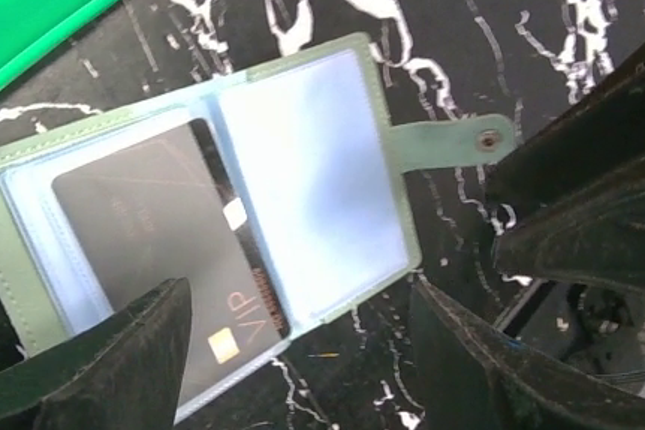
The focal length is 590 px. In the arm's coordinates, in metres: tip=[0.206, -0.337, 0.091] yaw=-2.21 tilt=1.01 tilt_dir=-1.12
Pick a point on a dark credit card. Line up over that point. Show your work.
Dark credit card: pixel (148, 209)
Where the gripper would land: (196, 274)
Offset right in the image ≈ -0.016 m
Offset up in the image ≈ 0.022 m
Image right, in the arm's axes = (cos(yaw), sin(yaw)) = (cos(-2.21), sin(-2.21)) = (-0.597, -0.803)
Image up, in the arm's axes = (-sin(yaw), cos(yaw)) = (0.803, -0.597)
Move = offset right × image right + offset up × image up = -0.016 × (-0.597, -0.803) + 0.022 × (0.803, -0.597) = (0.027, 0.000) m
New position = tip + move = (0.206, -0.337) + (0.027, 0.000) = (0.233, -0.337) m
Length of the move = √(0.027² + 0.000²) = 0.027 m
Already lined up (within 0.02 m)? 0.027 ≥ 0.02, so no
